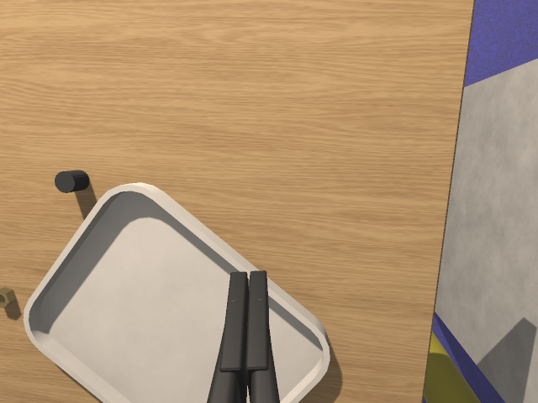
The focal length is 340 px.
How far from the tips of my gripper is the cap, in inches? Format: JSON
Answer:
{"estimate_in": 8.7}
Could you tell me how far to the left or right the nut is from the fingers, in inches? Format: JSON Use signs: + is right.
Answer:
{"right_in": -9.3}
Vertically, in the gripper's view, how far is the nut from the jaws' center line, in inches? Format: JSON Use signs: + is up.
Answer:
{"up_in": -5.6}
My fingers vs the tray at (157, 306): how far apart, left to right, in inches? Format: JSON Count right as positive.
Answer:
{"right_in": -3.6}
